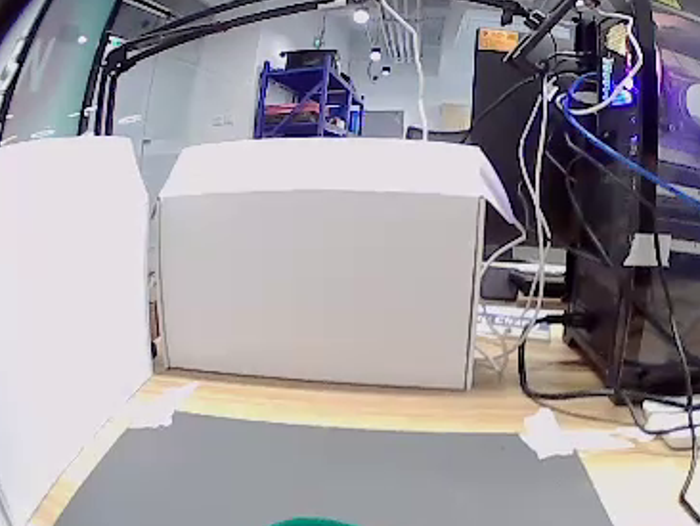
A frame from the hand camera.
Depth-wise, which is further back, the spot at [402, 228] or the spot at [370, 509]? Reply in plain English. Comparing how far the spot at [402, 228] and the spot at [370, 509] are from the camera, the farther is the spot at [402, 228].
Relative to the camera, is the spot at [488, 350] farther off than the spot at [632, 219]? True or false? true
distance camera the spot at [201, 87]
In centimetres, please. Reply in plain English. The spot at [201, 87] sits 515.6cm from the camera.
